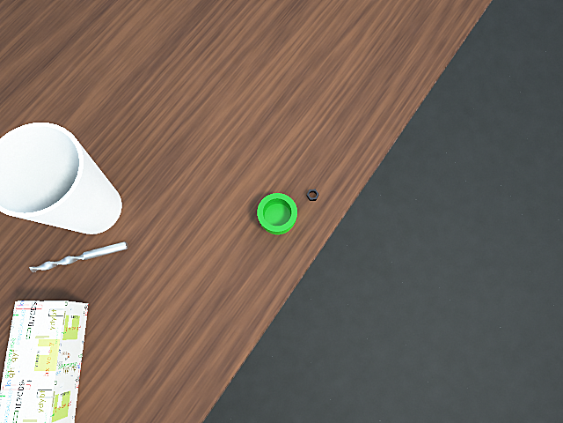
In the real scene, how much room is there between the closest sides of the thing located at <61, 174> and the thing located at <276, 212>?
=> Roughly 123 mm.
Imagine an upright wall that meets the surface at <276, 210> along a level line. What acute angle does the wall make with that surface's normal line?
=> Roughly 0 degrees.
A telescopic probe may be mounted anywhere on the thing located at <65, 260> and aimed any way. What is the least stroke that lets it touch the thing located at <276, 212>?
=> Roughly 118 mm.
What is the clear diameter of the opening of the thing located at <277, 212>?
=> Roughly 25 mm.
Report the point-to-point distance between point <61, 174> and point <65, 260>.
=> Roughly 74 mm.
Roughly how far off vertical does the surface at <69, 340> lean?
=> Roughly 0 degrees.
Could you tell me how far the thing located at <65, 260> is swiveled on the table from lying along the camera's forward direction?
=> Roughly 77 degrees.
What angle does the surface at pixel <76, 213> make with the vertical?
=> Roughly 6 degrees.
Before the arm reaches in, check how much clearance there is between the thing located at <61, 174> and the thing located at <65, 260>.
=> Roughly 14 mm.
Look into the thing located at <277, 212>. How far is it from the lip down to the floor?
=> Roughly 13 mm.
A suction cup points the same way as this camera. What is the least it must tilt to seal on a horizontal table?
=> Roughly 16 degrees.
